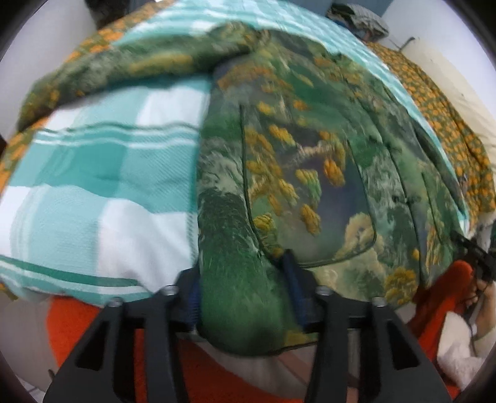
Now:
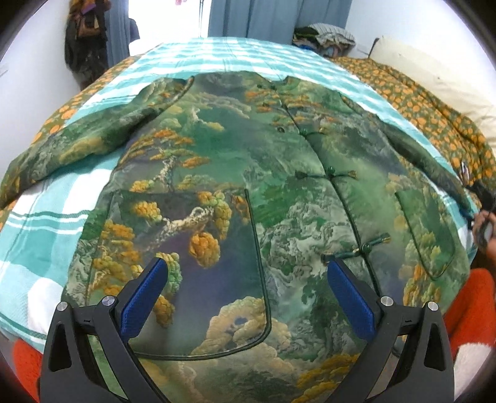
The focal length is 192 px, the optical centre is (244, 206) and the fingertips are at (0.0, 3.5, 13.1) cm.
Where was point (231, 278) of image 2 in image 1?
[350, 197]
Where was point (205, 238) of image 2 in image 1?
[332, 164]
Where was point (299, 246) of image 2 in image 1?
[382, 185]
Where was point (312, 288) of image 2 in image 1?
[392, 214]
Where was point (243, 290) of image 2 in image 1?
[358, 207]
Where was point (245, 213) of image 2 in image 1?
[350, 155]
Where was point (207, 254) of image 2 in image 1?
[335, 177]
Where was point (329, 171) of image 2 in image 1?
[388, 143]
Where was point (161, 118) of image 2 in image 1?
[254, 57]
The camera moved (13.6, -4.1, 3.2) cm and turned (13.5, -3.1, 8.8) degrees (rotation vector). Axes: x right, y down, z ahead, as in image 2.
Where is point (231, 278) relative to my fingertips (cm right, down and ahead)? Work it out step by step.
In image 1: (350, 197)
Lens distortion: too large to triangulate
Estimated depth ≈ 14.4 cm
Right of the camera ≈ -1.1 cm
Down from the camera ≈ 5.7 cm
From the fingertips = (right, down, depth) − fingertips = (-1.1, 5.7, 14.4) − (0.0, 3.5, 13.1) = (-1.1, 2.2, 1.3) cm
If I closed now, would that point be between the fingertips? no
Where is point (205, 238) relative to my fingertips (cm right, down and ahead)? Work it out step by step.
In image 1: (332, 164)
Lens distortion: small
Corrected for the turn = (332, 164) rotated by (-13.5, 3.1, -8.8) degrees = (338, 196)
Disparity in x = 338 − 205 = 133 px
Pixels from centre = 338 − 244 = 94 px
Depth = (focal length × move right − pixels from centre × move ahead) ÷ disparity = (192 × 13.6 − 94 × 3.2) ÷ 133 = (2611.2 − 300.8) ÷ 133 = 2310.4 ÷ 133 = 17.4 cm
Right of the camera = (x − centre x) × depth ÷ focal length = (205 − 244) × 17.4 ÷ 192 = -3.5 cm
Down from the camera = (y − centre y) × depth ÷ focal length = (238 − 206) × 17.4 ÷ 192 = 2.9 cm
From the fingertips = (right, down, depth) − fingertips = (-3.5, 2.9, 17.4) − (0.0, 3.5, 13.1) = (-3.5, -0.6, 4.3) cm
If I closed now, would that point be between the fingertips? no
